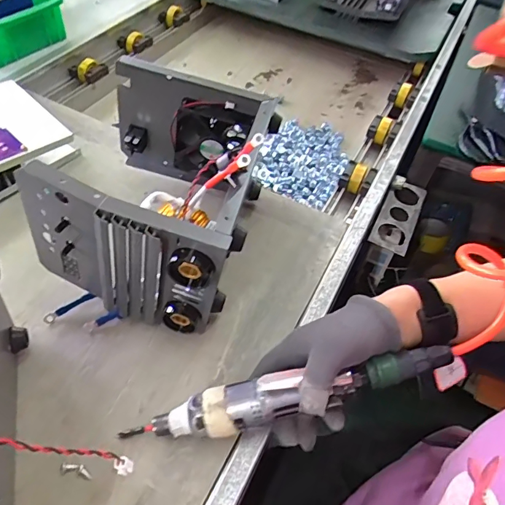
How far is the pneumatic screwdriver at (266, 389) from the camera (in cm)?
36.3
